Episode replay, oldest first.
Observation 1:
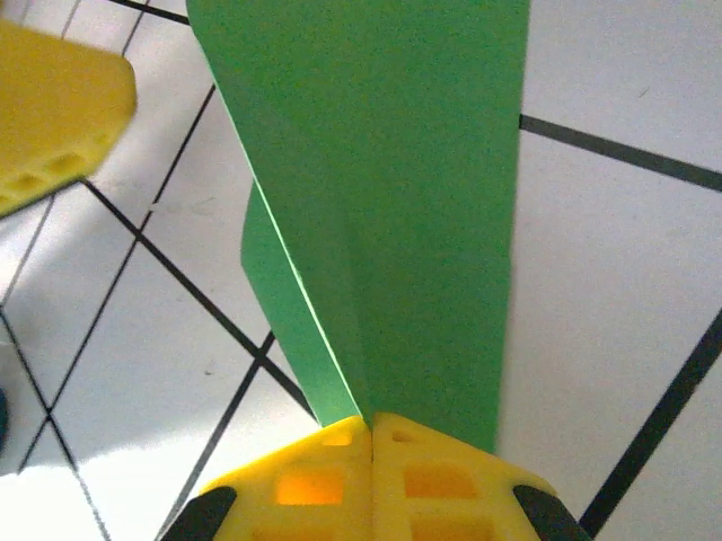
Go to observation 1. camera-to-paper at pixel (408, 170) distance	5.0 inches.
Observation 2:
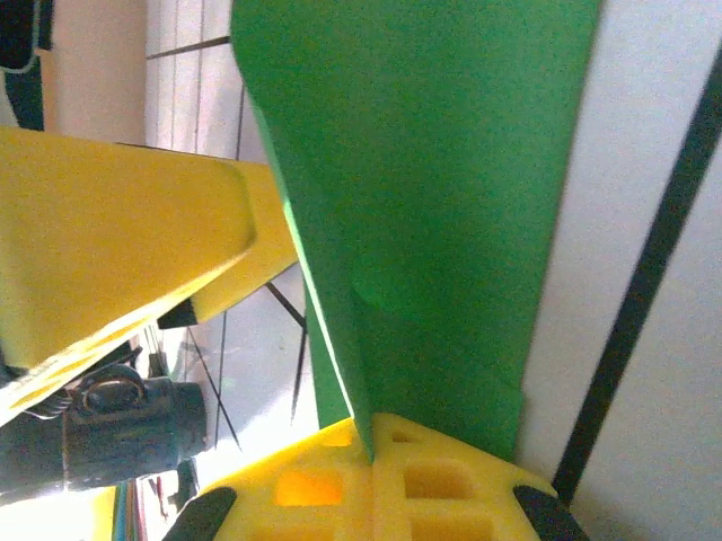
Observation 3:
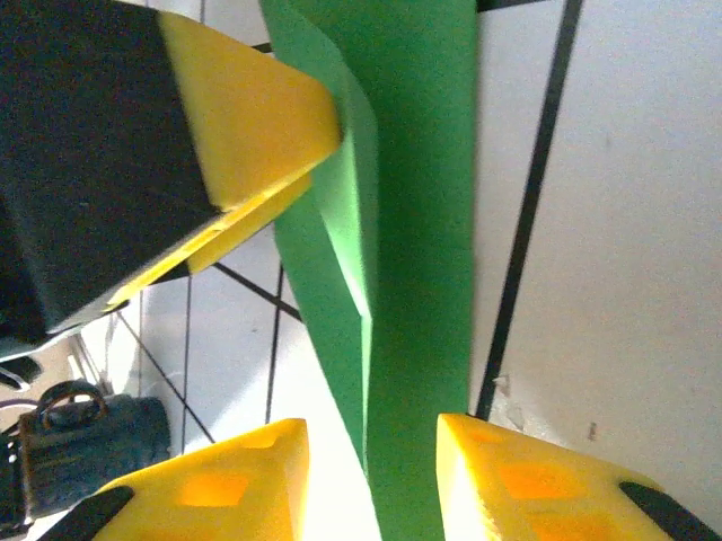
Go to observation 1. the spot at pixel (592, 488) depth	3.7 inches.
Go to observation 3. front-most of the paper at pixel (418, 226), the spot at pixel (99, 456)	The paper at pixel (418, 226).
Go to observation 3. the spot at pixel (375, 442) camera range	5.3 inches.
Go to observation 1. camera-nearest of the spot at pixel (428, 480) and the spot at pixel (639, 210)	The spot at pixel (428, 480).
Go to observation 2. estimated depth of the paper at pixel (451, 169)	3.5 inches.
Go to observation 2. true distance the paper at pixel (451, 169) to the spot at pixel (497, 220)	0.6 inches.
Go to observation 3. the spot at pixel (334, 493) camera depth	6.4 inches.
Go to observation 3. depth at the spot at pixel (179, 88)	3.0 inches.
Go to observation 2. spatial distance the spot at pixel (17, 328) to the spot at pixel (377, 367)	2.6 inches.
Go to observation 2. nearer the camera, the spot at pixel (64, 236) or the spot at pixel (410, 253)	The spot at pixel (64, 236).
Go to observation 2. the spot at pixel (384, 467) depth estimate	2.7 inches.
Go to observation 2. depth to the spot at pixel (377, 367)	3.9 inches.
